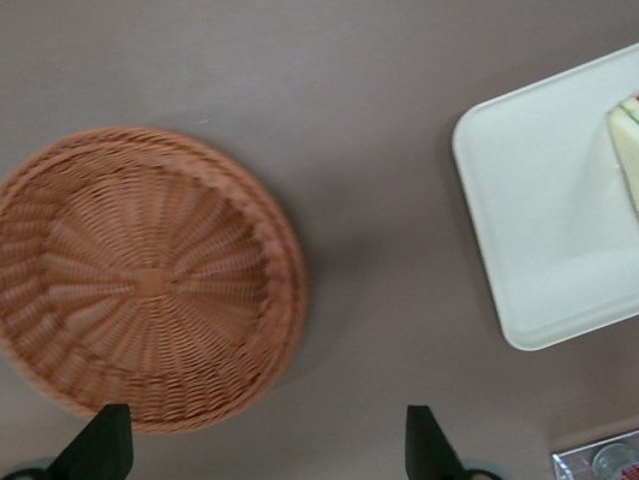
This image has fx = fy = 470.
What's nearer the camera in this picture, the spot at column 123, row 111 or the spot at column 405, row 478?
spot at column 123, row 111
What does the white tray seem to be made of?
It seems to be made of plastic.
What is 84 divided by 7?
It is 12
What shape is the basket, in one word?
Round
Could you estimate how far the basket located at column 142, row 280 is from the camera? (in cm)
45.0
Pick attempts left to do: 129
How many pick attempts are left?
129 pick attempts
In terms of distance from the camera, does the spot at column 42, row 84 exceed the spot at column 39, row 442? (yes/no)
no
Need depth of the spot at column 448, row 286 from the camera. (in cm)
48.6
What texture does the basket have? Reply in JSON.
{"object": "basket", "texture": "woven"}
